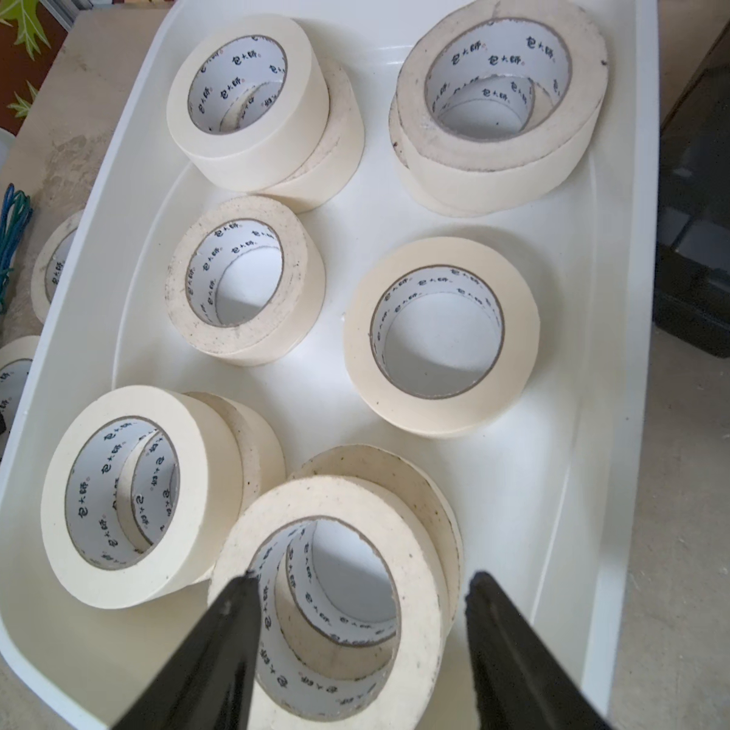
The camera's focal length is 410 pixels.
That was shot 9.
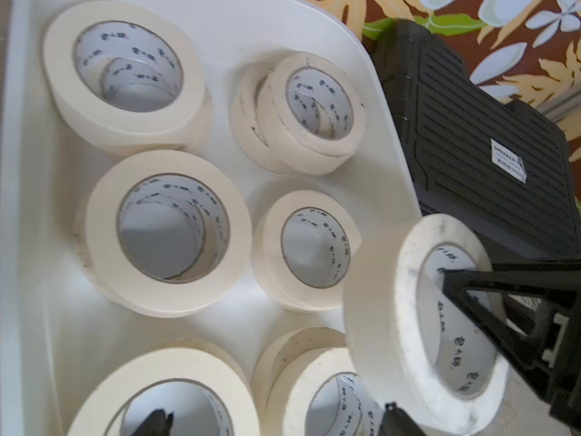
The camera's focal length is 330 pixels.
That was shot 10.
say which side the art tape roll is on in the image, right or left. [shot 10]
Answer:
right
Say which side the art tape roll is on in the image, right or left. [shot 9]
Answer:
left
